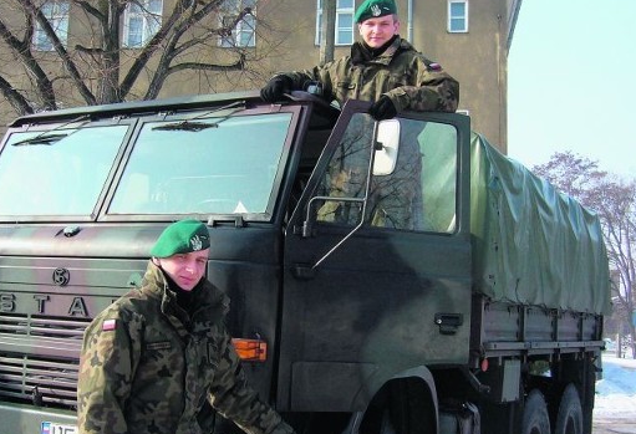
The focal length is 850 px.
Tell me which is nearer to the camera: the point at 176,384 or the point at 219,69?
the point at 176,384

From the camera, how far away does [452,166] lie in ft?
15.9

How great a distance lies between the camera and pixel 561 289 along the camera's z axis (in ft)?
23.0

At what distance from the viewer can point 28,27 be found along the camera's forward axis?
14.3 m

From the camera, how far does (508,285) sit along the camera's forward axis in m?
5.53

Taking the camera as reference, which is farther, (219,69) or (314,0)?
(314,0)

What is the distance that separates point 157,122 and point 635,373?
26868 millimetres

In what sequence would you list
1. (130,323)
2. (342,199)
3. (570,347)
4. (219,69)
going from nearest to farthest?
(130,323), (342,199), (570,347), (219,69)

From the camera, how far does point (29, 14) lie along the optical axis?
1418 centimetres

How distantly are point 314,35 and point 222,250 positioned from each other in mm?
20564

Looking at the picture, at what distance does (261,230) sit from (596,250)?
18.2 ft

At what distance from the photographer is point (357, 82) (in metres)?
5.00

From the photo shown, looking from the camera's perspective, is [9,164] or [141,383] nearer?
[141,383]

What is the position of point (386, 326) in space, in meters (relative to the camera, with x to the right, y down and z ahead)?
(0.35, 0.56, 4.35)

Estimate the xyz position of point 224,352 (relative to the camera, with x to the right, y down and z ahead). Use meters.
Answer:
(-0.37, 0.54, 3.41)

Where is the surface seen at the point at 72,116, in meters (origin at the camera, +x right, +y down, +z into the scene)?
(-1.51, -0.62, 5.26)

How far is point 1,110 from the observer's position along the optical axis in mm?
21312

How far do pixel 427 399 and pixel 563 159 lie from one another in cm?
4481

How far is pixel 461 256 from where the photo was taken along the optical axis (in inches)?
188

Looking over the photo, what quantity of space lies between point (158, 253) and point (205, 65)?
1305 centimetres

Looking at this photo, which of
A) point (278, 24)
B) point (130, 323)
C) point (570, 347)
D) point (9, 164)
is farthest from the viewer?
point (278, 24)

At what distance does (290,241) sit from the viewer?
4.06m

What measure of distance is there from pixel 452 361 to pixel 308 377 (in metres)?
1.06
